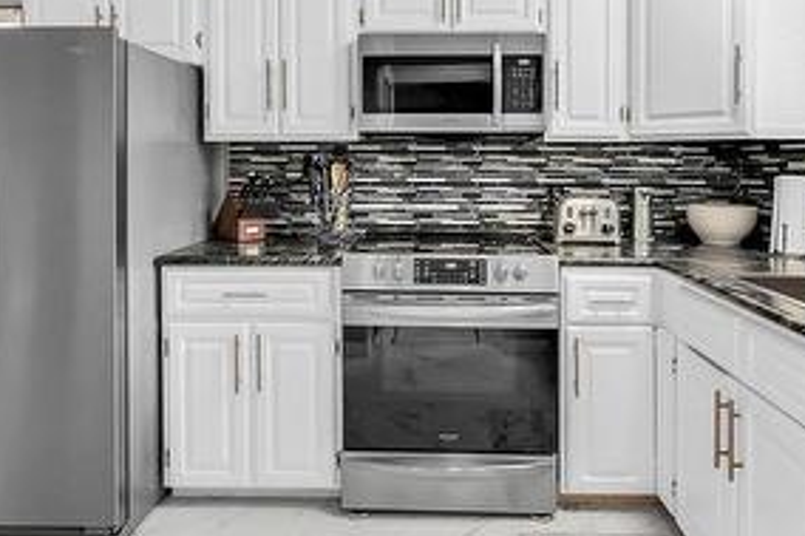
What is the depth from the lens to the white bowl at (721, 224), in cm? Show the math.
Edge pixels: (685, 218), (757, 222)
Actual span across the view ≈ 28.2 cm
Span in pixels = sqrt((757 - 685)^2 + (222 - 218)^2) = 72 px
Focal length ≈ 810 px
Depth = focal length * actual span / span in pixels = 810 * 28.2 / 72 = 317.2 cm
